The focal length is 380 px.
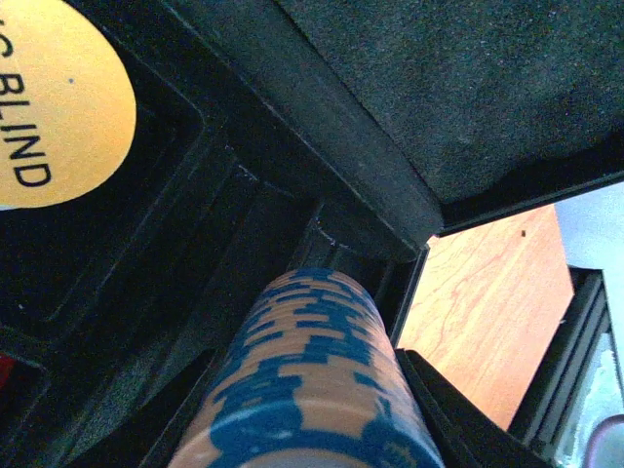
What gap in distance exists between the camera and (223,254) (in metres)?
0.128

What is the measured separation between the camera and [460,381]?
235 mm

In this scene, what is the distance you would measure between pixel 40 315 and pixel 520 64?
14.6cm

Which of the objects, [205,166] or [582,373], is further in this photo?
[582,373]

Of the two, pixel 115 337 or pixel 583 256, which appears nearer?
pixel 115 337

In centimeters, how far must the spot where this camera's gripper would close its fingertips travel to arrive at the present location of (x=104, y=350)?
5.7

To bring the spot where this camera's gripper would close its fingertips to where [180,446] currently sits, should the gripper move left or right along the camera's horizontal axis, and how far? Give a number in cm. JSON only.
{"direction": "left", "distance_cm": 1.9}

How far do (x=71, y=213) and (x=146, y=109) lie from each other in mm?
35

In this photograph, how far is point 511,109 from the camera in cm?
12.3

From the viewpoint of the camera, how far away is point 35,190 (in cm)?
8.1

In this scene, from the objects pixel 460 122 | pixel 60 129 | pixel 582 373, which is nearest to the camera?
pixel 60 129

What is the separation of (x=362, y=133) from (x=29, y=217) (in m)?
0.098

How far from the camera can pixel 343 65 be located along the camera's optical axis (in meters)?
0.118

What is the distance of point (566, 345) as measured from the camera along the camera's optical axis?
1.150ft

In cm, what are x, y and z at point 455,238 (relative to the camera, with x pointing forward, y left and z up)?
(23.4, -9.1, -0.1)

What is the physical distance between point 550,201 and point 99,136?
14.2 cm

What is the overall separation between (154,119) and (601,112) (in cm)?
13.5

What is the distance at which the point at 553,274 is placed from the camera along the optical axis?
0.334 metres

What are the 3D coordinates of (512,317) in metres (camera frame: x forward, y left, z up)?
(0.282, -0.152, -0.060)

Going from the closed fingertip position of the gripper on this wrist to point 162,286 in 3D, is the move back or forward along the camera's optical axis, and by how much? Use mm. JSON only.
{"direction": "forward", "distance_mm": 19}

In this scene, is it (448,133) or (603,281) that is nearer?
(448,133)

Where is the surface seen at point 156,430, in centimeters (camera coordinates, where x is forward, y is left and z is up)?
(5.7, 2.3, -2.9)

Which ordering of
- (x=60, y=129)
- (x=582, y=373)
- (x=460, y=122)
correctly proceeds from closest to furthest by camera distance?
(x=60, y=129)
(x=460, y=122)
(x=582, y=373)

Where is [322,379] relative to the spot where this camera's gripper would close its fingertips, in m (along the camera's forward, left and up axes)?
(-0.039, -0.001, 0.013)

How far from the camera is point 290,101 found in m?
0.109

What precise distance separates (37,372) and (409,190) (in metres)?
0.123

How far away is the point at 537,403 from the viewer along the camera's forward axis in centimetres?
31.2
